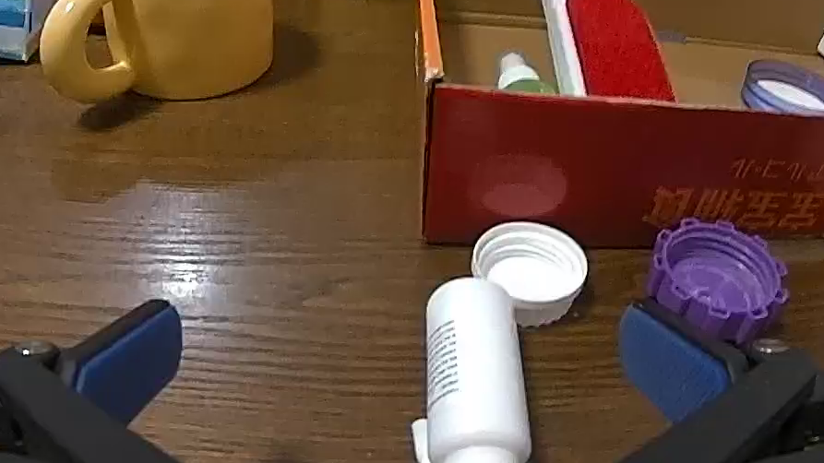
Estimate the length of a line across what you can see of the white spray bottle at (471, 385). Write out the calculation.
True size ~ 2.8 cm
Opposite edges: (426, 386), (525, 384)
Apparent size = sqrt((525 - 426)**2 + (386 - 384)**2) = 99 px
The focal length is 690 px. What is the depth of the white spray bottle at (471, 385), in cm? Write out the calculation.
Depth = focal length * true size / apparent size = 690 * 2.8 / 99 = 19.5 cm
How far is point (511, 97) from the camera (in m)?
0.229
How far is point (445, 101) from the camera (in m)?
0.231
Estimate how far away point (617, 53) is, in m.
0.320
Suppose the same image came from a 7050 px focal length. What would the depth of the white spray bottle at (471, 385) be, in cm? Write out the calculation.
Depth = focal length * true size / apparent size = 7050 * 2.8 / 99 = 199.4 cm
